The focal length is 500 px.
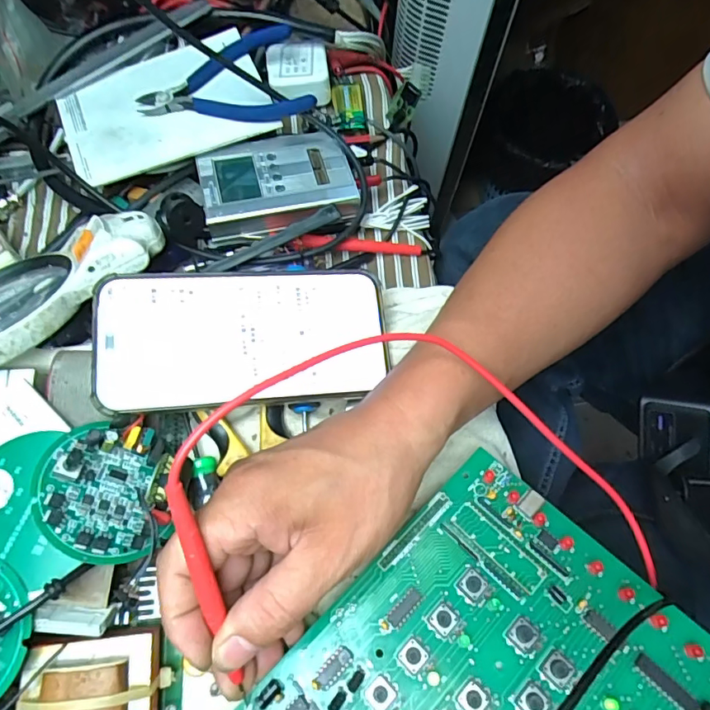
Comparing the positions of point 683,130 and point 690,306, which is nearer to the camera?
point 683,130

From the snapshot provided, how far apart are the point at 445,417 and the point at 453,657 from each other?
4.41 inches

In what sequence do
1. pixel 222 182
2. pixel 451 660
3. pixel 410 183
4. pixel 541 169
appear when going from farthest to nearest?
pixel 541 169
pixel 410 183
pixel 222 182
pixel 451 660

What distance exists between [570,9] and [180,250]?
1.288 m

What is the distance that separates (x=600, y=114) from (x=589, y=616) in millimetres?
1077

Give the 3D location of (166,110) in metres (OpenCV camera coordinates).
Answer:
(-0.128, -0.166, 0.340)

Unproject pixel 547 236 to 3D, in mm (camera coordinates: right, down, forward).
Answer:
(110, -68, 285)

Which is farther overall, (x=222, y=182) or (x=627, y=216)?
(x=222, y=182)

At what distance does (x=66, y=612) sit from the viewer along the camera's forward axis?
23.6cm

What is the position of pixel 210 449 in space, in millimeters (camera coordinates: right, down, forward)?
(-85, 55, 292)

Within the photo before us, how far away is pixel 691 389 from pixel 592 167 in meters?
0.173

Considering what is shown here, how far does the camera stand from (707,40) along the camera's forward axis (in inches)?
42.25

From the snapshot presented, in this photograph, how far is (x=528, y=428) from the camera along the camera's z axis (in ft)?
1.210

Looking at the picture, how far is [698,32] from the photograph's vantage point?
104.7 cm

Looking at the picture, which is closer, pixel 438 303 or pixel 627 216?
pixel 627 216

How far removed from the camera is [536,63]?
4.256 ft

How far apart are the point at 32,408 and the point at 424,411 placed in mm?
202

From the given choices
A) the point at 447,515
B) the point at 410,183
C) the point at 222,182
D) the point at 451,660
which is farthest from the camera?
the point at 410,183

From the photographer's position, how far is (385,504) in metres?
0.221

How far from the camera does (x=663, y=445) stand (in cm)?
33.9

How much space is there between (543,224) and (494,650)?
0.226 metres

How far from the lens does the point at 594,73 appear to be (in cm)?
106.7

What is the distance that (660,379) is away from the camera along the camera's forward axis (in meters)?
0.385
